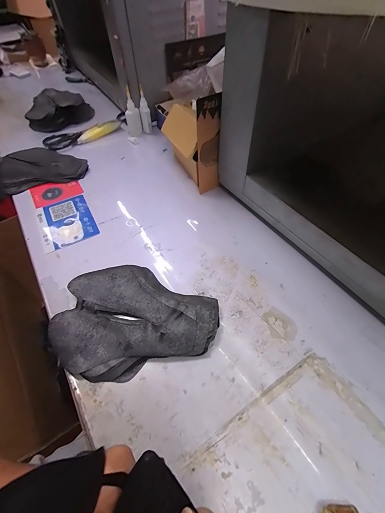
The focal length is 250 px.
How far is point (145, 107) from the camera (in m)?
0.77
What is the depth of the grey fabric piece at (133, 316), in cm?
43.3
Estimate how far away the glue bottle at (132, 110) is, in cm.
77.7
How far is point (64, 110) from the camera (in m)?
0.90
